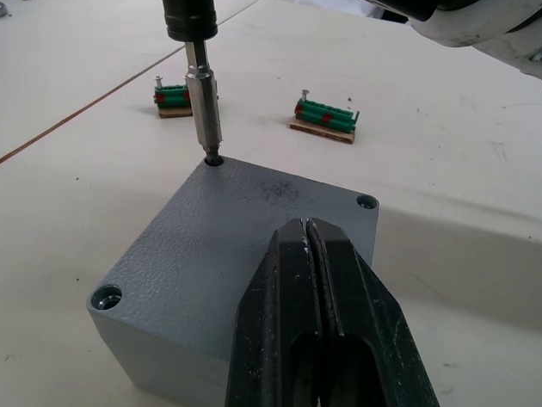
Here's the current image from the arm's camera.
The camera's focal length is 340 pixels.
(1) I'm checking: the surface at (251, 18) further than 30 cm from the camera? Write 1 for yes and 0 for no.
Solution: 1
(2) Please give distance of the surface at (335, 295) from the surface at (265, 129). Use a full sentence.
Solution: Measured point to point, the surface at (335, 295) and the surface at (265, 129) are 20.8 cm apart.
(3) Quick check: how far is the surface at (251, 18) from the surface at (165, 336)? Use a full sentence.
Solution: The vector from the surface at (251, 18) to the surface at (165, 336) has a length of 45.1 cm.
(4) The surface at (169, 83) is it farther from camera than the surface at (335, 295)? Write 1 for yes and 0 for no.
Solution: 1
